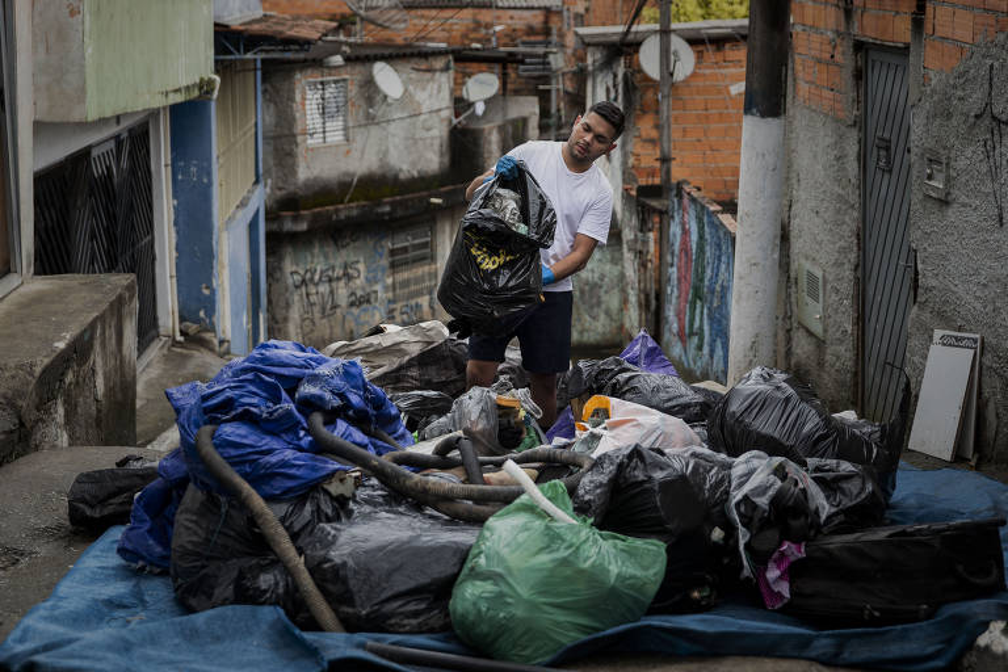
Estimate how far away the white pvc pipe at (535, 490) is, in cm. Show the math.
Opposite edges: (505, 461), (575, 524)
Actual span ≈ 27.3 cm
Span in the image = √((575 - 505)² + (524 - 461)²) = 94 px
Focal length ≈ 1130 px
Distance from the camera = focal length × actual span / span in the image = 1130 × 27.3 / 94 = 328.2 cm
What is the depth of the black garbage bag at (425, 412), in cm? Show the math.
Opposite edges: (390, 400), (453, 400)
Actual span ≈ 31.0 cm
Span in the image = 453 - 390 = 63 px
Distance from the camera = focal length × actual span / span in the image = 1130 × 31.0 / 63 = 556.0 cm
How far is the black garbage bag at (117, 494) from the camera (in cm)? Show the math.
Opposite edges: (67, 510), (157, 474)
Actual span ≈ 34.9 cm
Span in the image = √((157 - 67)² + (510 - 474)²) = 97 px
Distance from the camera = focal length × actual span / span in the image = 1130 × 34.9 / 97 = 406.6 cm
